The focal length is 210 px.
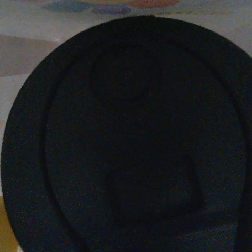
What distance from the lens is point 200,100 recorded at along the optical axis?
0.243ft

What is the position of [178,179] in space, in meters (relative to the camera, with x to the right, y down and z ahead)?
(0.018, 0.018, 0.069)

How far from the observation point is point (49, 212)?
0.068 meters

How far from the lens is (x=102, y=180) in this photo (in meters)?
0.071

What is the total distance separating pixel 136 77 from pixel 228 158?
4.3 cm

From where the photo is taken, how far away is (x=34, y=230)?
0.067 metres

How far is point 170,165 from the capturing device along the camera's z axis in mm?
70

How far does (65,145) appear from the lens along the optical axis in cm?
7.4

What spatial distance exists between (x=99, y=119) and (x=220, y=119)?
43mm

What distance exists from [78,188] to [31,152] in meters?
0.022

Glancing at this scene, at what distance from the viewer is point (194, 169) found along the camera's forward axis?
69mm

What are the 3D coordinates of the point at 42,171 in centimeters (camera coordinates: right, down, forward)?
(-2.9, 1.6, 7.2)

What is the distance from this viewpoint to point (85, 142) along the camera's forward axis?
0.074m

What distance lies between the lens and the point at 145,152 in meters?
0.072

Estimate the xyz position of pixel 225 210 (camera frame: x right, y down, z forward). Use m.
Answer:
(0.032, 0.027, 0.065)

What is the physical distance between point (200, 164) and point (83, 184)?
4.0cm

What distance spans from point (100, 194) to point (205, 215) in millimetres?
35

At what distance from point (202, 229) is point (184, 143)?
0.091 feet
